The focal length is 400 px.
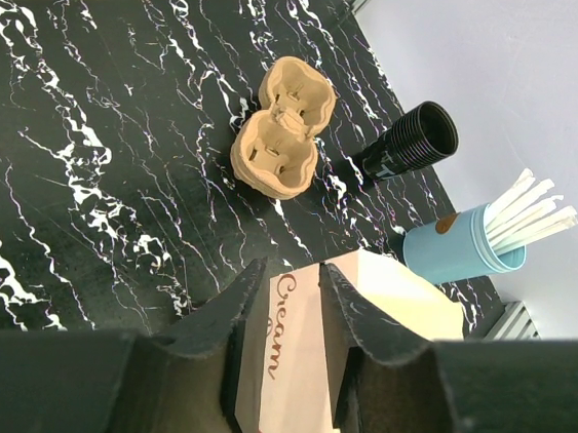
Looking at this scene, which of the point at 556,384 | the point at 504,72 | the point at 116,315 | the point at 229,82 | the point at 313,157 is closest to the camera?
the point at 556,384

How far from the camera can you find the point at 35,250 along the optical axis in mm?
405

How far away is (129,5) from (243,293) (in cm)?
56.9

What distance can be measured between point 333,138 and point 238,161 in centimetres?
23.2

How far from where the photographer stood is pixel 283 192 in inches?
19.93

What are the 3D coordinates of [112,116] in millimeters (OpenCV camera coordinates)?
(-212, -120, 486)

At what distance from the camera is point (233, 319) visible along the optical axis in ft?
0.288

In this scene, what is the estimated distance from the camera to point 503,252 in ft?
1.998

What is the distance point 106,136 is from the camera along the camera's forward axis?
0.475 m

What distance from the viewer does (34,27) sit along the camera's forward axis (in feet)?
1.536

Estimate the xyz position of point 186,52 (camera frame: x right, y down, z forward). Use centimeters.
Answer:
(-14.4, -23.1, 56.8)

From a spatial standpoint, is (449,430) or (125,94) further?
(125,94)

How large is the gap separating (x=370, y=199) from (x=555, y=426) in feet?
2.163

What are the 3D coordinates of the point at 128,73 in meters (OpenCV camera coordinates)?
(-0.203, -0.182, 0.513)

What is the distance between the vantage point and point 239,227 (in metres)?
0.532

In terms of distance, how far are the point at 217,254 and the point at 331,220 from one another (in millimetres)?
197

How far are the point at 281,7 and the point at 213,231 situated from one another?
0.436 meters

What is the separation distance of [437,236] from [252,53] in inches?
16.20

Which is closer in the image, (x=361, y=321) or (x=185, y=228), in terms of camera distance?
(x=361, y=321)

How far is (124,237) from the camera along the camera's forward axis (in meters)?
0.453

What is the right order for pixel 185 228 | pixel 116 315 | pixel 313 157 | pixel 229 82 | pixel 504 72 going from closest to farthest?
pixel 116 315 → pixel 185 228 → pixel 313 157 → pixel 229 82 → pixel 504 72

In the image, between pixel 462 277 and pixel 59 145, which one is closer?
pixel 59 145

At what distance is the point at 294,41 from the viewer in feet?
2.269
